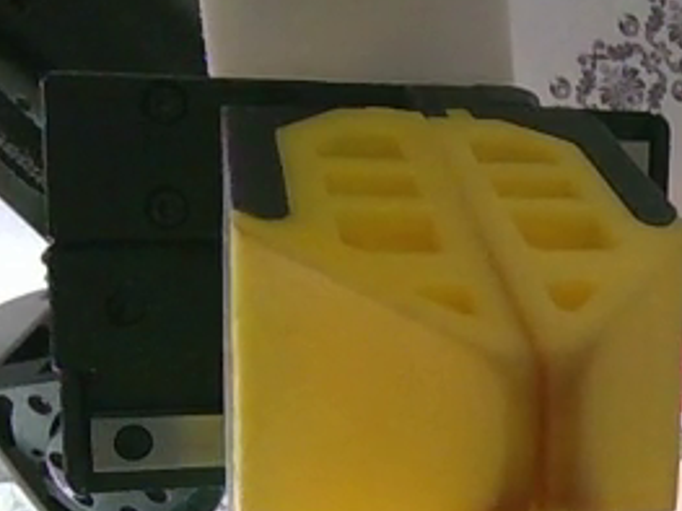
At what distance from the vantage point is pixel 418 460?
9.1cm

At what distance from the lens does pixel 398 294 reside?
0.311 ft

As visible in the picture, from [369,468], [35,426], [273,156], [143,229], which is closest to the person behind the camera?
[369,468]

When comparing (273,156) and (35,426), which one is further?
(35,426)

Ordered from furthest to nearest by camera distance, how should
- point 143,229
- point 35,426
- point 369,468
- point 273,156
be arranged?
point 35,426 → point 143,229 → point 273,156 → point 369,468

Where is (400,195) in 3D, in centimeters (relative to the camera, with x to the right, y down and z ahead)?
(0.7, -0.7, 11.9)

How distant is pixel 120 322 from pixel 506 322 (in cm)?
8.5

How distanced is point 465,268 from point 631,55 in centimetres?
60.3

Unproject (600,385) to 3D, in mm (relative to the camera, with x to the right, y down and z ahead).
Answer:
(23, 11, 88)

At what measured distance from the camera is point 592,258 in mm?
102

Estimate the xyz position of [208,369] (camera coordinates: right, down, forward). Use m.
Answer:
(-0.020, 0.018, 0.164)

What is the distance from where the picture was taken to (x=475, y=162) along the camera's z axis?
0.124 meters

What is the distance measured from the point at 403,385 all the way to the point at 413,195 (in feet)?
0.106

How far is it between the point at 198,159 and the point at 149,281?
0.065 ft

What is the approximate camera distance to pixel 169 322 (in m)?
0.161

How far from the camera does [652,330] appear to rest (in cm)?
9.7

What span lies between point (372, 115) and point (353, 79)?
0.030 m

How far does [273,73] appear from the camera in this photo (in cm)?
16.3

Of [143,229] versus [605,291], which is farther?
[143,229]

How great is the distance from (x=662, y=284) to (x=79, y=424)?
0.102 metres

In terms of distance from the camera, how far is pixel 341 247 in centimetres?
10.2

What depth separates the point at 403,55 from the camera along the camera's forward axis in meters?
0.163
